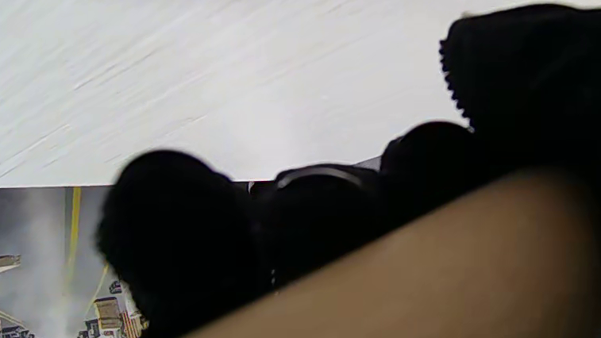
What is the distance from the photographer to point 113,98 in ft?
0.835

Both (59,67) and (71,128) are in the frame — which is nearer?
(59,67)

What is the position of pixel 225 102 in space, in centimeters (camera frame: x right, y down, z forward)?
(-4.9, -4.6, 29.9)

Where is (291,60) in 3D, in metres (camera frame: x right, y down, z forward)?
(-0.004, -0.064, 0.252)

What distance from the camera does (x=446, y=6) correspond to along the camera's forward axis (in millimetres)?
217

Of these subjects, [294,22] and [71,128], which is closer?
[294,22]

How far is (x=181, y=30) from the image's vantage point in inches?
7.63

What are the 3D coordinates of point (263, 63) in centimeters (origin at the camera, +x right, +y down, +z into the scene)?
(-2.0, -6.1, 24.7)

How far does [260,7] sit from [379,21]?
0.220ft

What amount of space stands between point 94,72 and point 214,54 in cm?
5.7

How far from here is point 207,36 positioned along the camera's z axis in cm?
20.5

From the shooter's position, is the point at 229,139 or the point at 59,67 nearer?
the point at 59,67

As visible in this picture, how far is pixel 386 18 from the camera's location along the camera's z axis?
21.9cm

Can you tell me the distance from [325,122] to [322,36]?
179 mm

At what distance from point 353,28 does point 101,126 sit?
0.179m

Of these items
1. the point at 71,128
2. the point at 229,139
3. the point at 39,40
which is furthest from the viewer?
the point at 229,139

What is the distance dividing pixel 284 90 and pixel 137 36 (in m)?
0.124

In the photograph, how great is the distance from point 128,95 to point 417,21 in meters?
0.167

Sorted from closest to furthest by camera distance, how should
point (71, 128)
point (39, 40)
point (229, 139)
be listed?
1. point (39, 40)
2. point (71, 128)
3. point (229, 139)

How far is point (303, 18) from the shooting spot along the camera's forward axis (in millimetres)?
203

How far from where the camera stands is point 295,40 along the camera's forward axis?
0.226 m

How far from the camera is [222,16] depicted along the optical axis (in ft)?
0.615

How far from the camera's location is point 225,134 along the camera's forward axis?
1.252 ft
